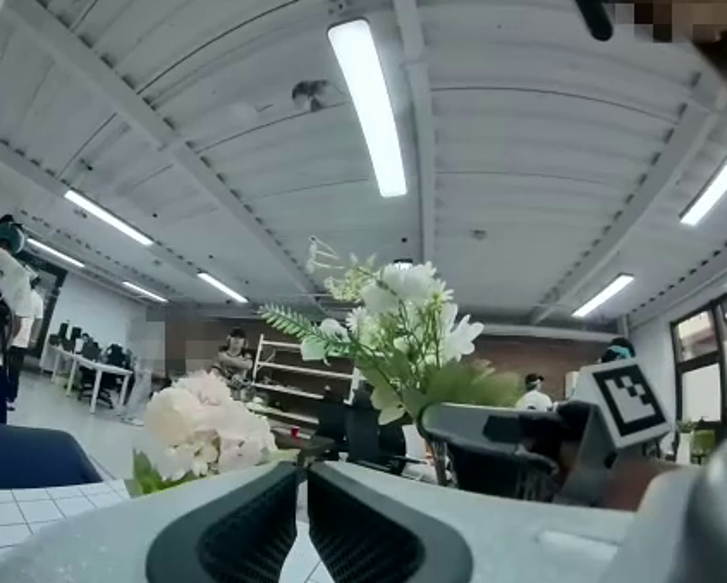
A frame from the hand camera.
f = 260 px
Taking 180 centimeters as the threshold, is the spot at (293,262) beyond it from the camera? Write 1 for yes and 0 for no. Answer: 1
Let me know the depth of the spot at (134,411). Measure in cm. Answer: about 304.0 centimeters
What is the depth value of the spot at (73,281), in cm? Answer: about 303.6 centimeters
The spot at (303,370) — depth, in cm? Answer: about 429.5 centimeters
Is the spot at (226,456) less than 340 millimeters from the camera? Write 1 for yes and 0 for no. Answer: 1
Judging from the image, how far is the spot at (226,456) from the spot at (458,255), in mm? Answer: about 3467 millimeters
